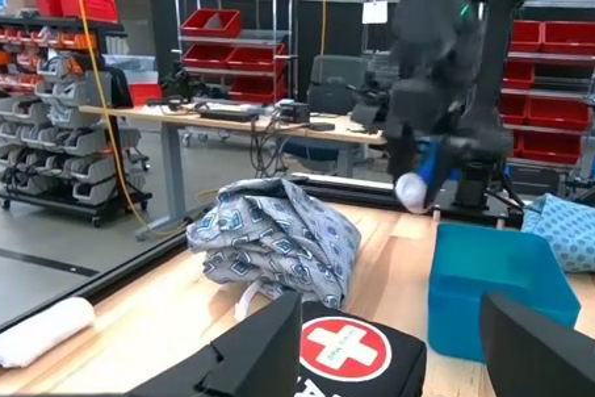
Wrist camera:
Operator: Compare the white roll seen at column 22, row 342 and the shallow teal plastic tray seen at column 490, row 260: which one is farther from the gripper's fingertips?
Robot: The shallow teal plastic tray.
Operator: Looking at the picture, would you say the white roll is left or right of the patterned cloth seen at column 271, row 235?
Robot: Left.
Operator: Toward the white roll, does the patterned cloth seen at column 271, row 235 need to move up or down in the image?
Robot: Down.
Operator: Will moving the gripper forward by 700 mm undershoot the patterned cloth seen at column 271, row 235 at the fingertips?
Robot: No.
